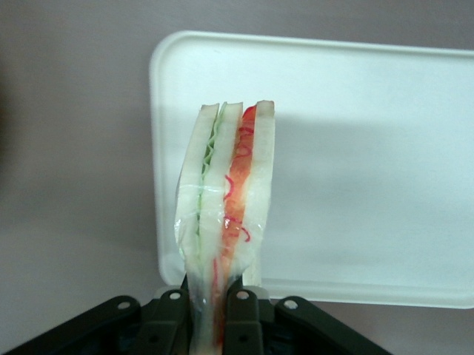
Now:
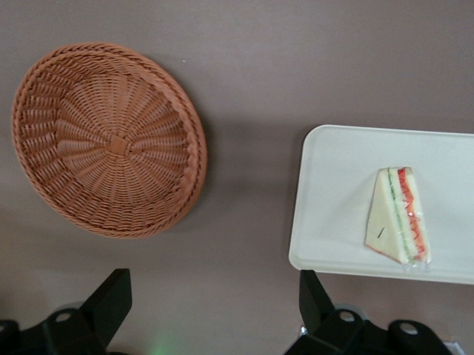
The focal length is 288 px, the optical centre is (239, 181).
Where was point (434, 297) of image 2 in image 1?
[393, 325]
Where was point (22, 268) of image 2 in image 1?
out of view
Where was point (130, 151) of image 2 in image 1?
out of view
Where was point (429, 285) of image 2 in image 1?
[385, 309]
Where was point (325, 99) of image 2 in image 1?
out of view
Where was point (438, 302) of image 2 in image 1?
[398, 331]
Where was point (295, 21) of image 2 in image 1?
out of view
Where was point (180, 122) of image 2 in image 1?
out of view
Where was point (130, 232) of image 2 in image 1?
out of view
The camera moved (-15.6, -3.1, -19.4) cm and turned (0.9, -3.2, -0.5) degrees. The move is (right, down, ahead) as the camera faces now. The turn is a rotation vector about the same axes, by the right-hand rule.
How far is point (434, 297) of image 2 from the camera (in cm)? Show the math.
In image 1: (393, 325)
Lens distortion: small
Without the rotation = (393, 325) rotated by (-0.9, 3.2, 0.5) degrees = (414, 337)
Shift in y = 337 - 297 = 40 px
Pixels from centre = 337 - 181 = 156 px
Depth = (focal length * move down - pixels from centre * move ahead) / shift = (288 * (-3.1) - 156 * (-19.4)) / 40 = (-892.8 - (-3026.4)) / 40 = 2133.6 / 40 = 53.3 cm
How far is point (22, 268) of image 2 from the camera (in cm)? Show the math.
In image 1: out of view, so can't triangulate
Depth: about 58.1 cm
